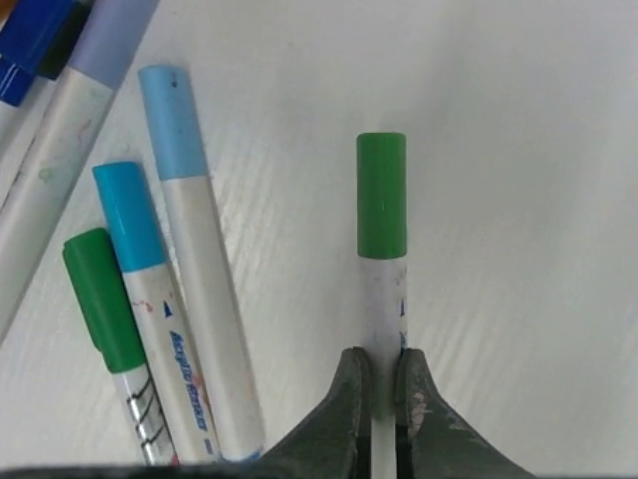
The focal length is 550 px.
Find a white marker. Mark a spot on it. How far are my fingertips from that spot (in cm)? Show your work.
Where the fingertips would meet: at (386, 361), depth ≈ 14.9 cm
White marker: at (199, 249), depth ≈ 15.8 cm
Ahead = object depth - fingertip depth = 15.8 - 14.9 = 0.9 cm
Right of the fingertips ≈ -5.4 cm
Down from the fingertips ≈ -3.1 cm
Straight-line distance = √(ahead² + right² + down²) = √(0.9² + (-5.4)² + (-3.1)²) = 6.3 cm
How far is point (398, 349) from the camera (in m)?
0.143
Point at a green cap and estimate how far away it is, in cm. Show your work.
Location: (378, 150)
Edges: (381, 133), (381, 259)
Size in the image = 259 - 133 = 126 px
Physical size ≈ 3.0 cm
Depth = focal length × physical size / size in the image = 550 × 3.0 / 126 = 13.1 cm
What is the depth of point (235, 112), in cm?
16.0
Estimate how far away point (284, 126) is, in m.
0.162
